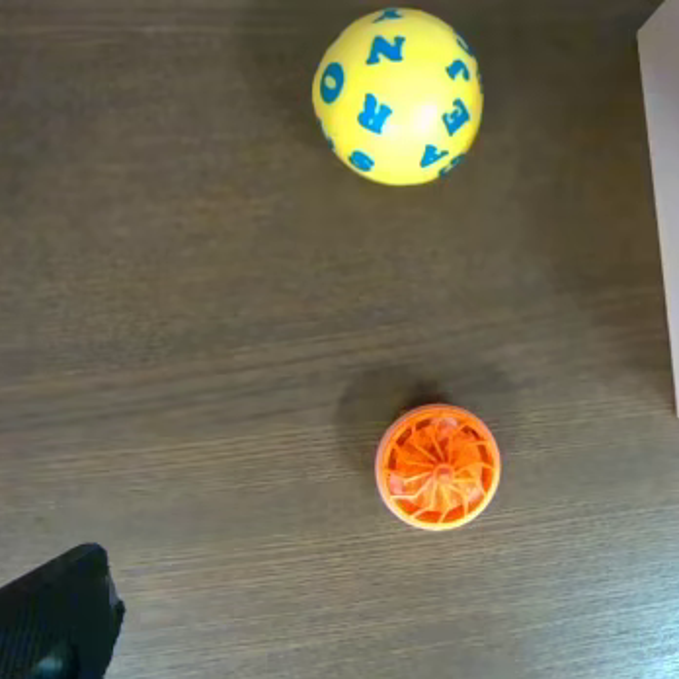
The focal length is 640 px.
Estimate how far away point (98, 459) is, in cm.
26.9
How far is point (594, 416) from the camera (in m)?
0.294
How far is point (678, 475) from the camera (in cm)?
29.8
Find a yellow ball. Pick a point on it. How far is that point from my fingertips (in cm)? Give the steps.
Where the fingertips would meet: pixel (417, 577), depth ≈ 9.5 cm
Yellow ball: pixel (397, 80), depth ≈ 22.4 cm
Ahead = object depth - fingertip depth = 22.4 - 9.5 = 12.9 cm
Right of the fingertips ≈ -0.9 cm
Down from the fingertips ≈ -13.0 cm
Total distance = √(ahead² + right² + down²) = √(12.9² + (-0.9)² + (-13.0)²) = 18.3 cm
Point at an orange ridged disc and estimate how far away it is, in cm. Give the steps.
Pixel: (436, 467)
Edges: (439, 404), (439, 529)
Apparent span = 529 - 404 = 125 px
Actual span ≈ 5.1 cm
Distance = focal length · actual span / apparent span = 640 · 5.1 / 125 = 26.1 cm
